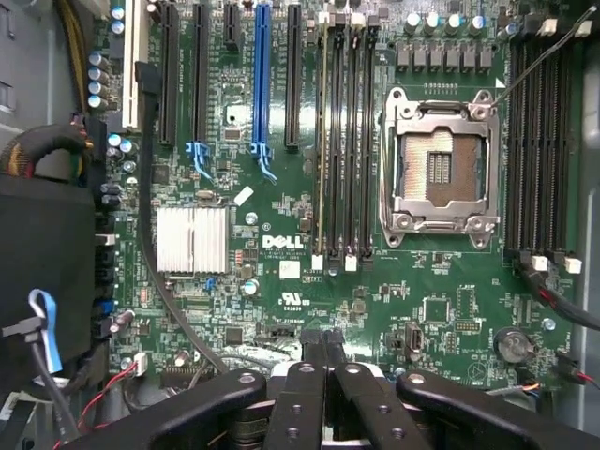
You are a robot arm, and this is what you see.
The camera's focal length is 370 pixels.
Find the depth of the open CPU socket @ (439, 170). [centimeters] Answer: 23.9 centimeters from the camera.
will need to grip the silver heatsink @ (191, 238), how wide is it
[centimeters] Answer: About 4.6 centimeters across.
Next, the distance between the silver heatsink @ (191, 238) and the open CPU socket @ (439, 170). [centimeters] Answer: ~16.6 centimeters
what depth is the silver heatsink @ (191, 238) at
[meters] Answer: 0.238 meters from the camera.
